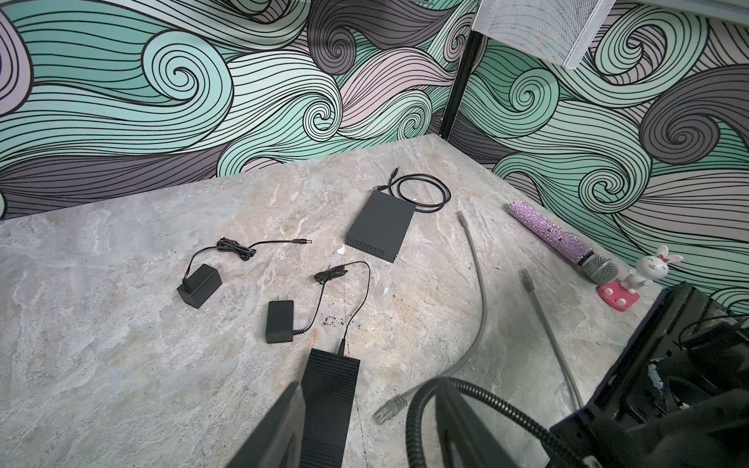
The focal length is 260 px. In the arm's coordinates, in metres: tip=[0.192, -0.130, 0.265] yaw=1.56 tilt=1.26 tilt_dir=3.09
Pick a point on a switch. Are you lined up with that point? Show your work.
Switch: at (330, 405)
Where the gripper would land, going straight down: below the image
Error right in the image ≈ -0.010 m
Error up in the image ≈ 0.060 m
Image right, in the arm's axes = (cos(yaw), sin(yaw)) = (cos(1.56), sin(1.56)) = (0.011, 1.000)
Image up, in the arm's axes = (-sin(yaw), cos(yaw)) = (-1.000, 0.011)
Move = error right × image right + error up × image up = -0.010 × (0.011, 1.000) + 0.060 × (-1.000, 0.011) = (-0.060, -0.009) m
Goal = tip + move = (0.192, -0.130) + (-0.060, -0.009) = (0.132, -0.139) m
Distance to move = √((-0.060)² + (-0.009)²) = 0.061 m
Lined up (within 0.02 m)? 0.061 ≥ 0.02, so no
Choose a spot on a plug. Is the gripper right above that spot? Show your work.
Plug: at (389, 406)
Where the gripper would land, going straight down: below the image
Error right in the image ≈ 0.064 m
Error up in the image ≈ 0.066 m
Image right, in the arm's axes = (cos(yaw), sin(yaw)) = (cos(1.56), sin(1.56)) = (0.011, 1.000)
Image up, in the arm's axes = (-sin(yaw), cos(yaw)) = (-1.000, 0.011)
Move = error right × image right + error up × image up = 0.064 × (0.011, 1.000) + 0.066 × (-1.000, 0.011) = (-0.065, 0.065) m
Goal = tip + move = (0.192, -0.130) + (-0.065, 0.065) = (0.127, -0.065) m
Distance to move = √((-0.065)² + 0.065²) = 0.092 m
Lined up (within 0.02 m)? 0.092 ≥ 0.02, so no
